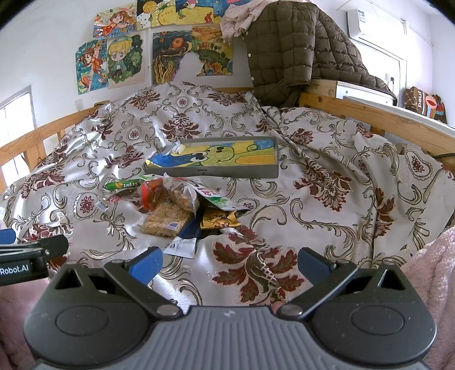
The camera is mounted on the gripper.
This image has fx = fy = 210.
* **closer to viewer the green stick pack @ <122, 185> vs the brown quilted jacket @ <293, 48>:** The green stick pack.
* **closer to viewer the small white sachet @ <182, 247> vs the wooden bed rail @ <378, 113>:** The small white sachet.
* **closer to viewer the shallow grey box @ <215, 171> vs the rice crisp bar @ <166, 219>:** The rice crisp bar.
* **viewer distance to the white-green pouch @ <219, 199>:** 38.9 cm.
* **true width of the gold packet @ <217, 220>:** 5.9 cm.
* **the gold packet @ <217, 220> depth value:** 33.9 cm.
